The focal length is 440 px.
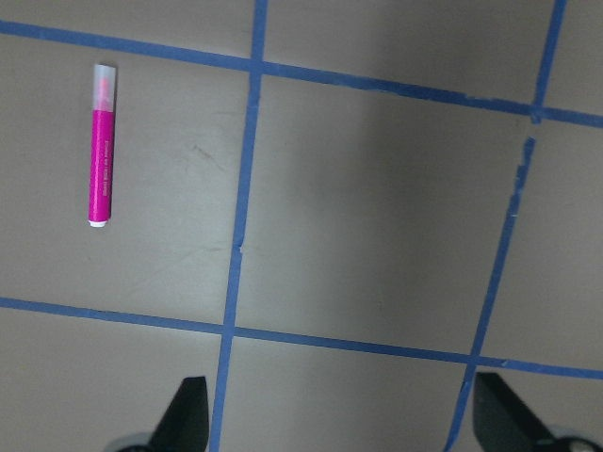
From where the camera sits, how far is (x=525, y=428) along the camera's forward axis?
10.4 centimetres

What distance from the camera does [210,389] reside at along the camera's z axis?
1.450 ft

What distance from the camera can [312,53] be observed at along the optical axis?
356 mm

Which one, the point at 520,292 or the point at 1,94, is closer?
the point at 1,94

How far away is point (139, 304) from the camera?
0.42 m

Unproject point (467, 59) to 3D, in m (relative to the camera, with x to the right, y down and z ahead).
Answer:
(0.130, -0.136, 0.362)

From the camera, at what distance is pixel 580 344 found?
447 mm

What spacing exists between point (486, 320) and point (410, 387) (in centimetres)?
10.3

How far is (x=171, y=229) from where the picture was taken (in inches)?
15.58

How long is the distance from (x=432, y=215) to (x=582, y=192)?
13.8 centimetres

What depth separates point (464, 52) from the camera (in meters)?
0.36

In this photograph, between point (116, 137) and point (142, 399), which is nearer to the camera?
point (116, 137)

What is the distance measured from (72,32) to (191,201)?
16.1 centimetres

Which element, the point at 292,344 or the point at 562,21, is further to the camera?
the point at 292,344

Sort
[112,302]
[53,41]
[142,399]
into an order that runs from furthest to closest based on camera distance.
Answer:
1. [142,399]
2. [112,302]
3. [53,41]

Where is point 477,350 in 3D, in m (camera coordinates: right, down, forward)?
(0.169, 0.127, 0.444)

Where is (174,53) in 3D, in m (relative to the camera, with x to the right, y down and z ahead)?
(-0.108, -0.138, 0.352)

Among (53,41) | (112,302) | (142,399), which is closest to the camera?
(53,41)

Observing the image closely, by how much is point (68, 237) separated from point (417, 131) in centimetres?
32.3

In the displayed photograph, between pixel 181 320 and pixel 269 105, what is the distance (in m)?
0.22

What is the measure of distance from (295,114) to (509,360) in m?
0.33

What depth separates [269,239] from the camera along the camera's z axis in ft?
1.32

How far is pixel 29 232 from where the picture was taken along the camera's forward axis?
392 mm
